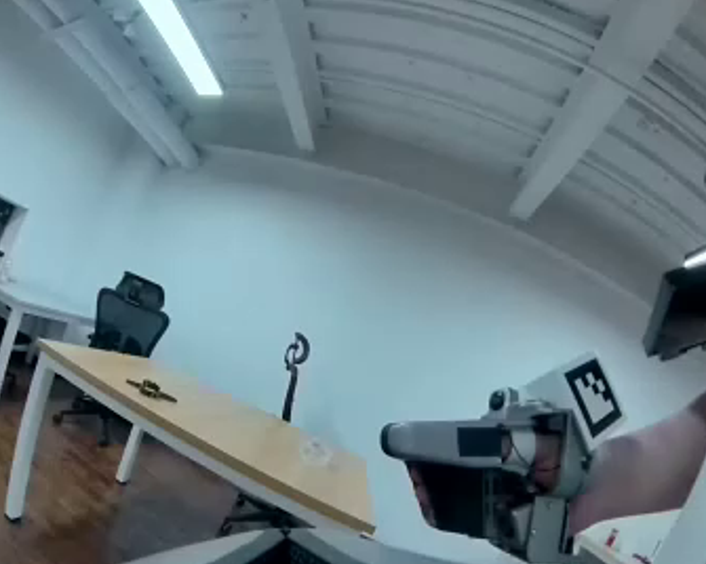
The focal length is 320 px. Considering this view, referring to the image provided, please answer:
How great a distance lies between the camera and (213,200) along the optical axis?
8.149 feet

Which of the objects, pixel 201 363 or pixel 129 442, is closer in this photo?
pixel 129 442

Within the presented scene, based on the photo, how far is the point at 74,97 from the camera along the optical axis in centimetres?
184.4

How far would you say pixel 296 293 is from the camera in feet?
7.461

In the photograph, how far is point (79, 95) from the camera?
187.0cm

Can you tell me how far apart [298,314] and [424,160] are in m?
1.493

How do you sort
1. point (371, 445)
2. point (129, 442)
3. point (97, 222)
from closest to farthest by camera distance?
point (129, 442) < point (371, 445) < point (97, 222)

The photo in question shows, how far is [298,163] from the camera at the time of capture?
2.504m

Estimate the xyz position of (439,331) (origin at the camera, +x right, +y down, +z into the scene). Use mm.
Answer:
(603, 325, 2230)

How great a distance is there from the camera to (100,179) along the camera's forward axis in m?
2.258

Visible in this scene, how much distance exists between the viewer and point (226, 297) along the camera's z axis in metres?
2.251

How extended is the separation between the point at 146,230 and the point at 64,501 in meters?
2.213

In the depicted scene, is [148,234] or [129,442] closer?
[129,442]

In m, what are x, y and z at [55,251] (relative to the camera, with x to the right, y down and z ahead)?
(-2.380, -0.414, 1.967)

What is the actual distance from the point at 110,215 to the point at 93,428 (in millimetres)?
1806

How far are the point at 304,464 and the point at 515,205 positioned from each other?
2.228m

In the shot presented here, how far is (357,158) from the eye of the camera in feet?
8.120

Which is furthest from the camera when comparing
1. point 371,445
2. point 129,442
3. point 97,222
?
point 97,222

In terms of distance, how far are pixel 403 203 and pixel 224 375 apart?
1846mm

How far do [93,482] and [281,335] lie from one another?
151.9 centimetres

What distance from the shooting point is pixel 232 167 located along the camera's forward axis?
101.48 inches

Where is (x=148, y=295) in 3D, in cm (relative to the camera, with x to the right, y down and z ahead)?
(-118.5, 3.0, 163.4)

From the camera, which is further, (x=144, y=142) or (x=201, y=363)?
(x=144, y=142)
